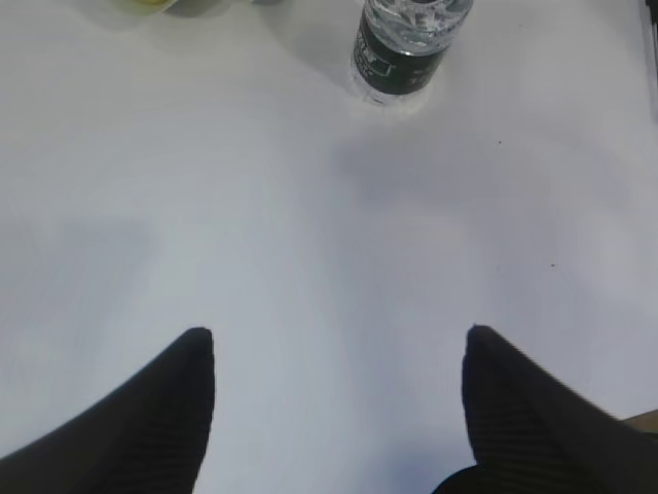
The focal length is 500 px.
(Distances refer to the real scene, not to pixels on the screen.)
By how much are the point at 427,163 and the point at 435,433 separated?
19.2 centimetres

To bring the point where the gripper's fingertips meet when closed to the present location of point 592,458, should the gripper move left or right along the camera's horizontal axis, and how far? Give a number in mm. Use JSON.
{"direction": "right", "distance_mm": 33}

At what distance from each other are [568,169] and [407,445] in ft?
0.774

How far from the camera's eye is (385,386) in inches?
13.79

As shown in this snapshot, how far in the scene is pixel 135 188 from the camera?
14.01 inches

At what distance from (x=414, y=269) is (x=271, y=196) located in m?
0.116

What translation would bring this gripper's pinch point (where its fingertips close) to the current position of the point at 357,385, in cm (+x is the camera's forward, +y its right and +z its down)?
(22.8, 1.7, 7.5)

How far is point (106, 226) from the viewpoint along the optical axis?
350mm

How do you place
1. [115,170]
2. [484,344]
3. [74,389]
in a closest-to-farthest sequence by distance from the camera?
[484,344] → [74,389] → [115,170]

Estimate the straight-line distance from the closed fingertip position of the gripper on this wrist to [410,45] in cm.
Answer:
23.1

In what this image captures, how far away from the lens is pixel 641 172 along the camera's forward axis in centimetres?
39.5

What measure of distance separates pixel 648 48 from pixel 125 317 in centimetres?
45.1

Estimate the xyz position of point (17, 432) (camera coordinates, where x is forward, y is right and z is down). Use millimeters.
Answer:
(324, -198, 129)

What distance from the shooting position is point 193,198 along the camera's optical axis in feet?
1.177

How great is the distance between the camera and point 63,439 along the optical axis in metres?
0.074

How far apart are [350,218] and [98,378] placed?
0.200 m

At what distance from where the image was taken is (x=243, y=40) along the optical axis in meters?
0.381

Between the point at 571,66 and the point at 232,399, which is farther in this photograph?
the point at 571,66

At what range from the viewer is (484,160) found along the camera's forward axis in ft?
1.262

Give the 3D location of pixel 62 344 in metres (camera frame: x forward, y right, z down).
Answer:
(0.335, -0.175, 0.075)

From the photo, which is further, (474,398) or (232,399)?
(232,399)

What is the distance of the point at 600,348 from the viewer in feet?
1.212

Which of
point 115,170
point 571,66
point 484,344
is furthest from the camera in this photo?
point 571,66

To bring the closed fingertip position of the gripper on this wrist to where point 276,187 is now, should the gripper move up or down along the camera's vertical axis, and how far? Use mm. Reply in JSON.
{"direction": "up", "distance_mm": 63}

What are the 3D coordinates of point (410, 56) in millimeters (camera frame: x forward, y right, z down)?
(304, 49, -104)

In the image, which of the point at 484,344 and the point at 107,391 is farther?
the point at 107,391

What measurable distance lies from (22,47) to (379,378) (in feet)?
1.130
